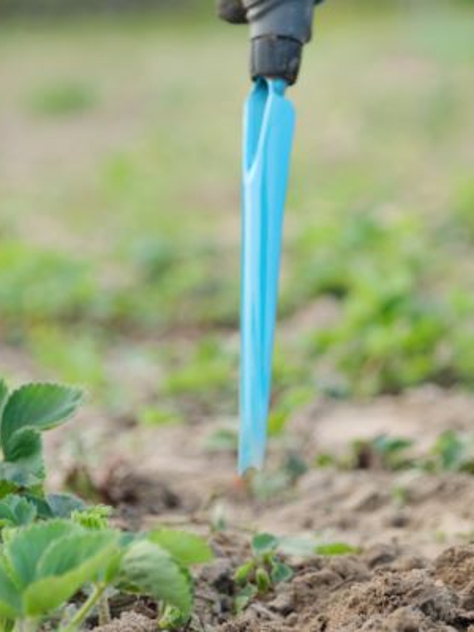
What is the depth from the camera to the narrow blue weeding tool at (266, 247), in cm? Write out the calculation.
Edges: (271, 78), (256, 468)
Physical size across the view ~ 17.3 cm
Size in the image = sqrt((271 - 256)**2 + (468 - 78)**2) = 390 px
Focal length ~ 6740 px
Depth = focal length * physical size / size in the image = 6740 * 17.3 / 390 = 299.0 cm
